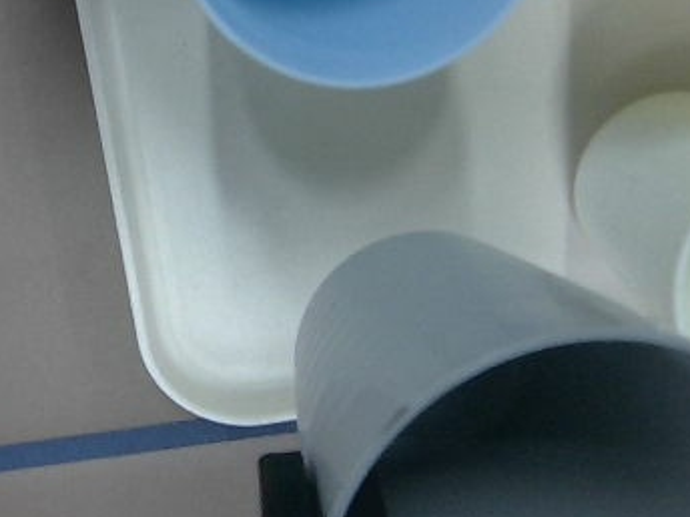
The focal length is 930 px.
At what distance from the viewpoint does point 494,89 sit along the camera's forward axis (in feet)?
0.988

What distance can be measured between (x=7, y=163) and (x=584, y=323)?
19.7 centimetres

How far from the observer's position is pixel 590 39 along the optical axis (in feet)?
0.991

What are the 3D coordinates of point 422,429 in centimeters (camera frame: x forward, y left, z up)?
(22.7, -1.8, -4.0)

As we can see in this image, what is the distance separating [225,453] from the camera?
34.0 cm

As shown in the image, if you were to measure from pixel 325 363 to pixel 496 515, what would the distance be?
0.058 meters

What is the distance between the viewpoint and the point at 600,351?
0.205 meters

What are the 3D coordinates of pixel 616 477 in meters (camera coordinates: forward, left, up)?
(0.199, -0.054, -0.044)

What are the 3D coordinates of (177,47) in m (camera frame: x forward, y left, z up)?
(0.280, 0.052, 0.065)

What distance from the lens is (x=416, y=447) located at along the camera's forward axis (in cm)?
22.5

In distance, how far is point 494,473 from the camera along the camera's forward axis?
0.219 m

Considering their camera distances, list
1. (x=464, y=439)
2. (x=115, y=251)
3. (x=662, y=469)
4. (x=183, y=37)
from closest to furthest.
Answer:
(x=662, y=469) < (x=464, y=439) < (x=183, y=37) < (x=115, y=251)

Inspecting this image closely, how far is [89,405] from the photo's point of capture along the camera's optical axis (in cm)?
32.2

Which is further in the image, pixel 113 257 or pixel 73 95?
pixel 113 257

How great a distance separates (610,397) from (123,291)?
0.549 feet

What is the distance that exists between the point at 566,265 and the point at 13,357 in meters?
0.191

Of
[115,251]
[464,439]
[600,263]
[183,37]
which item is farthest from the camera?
[600,263]

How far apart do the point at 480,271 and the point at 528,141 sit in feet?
0.415

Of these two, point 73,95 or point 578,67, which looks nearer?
point 73,95

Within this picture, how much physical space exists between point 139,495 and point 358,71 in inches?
7.46

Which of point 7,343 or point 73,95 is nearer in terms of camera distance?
point 73,95

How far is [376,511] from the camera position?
0.142 meters

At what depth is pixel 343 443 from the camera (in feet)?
0.474
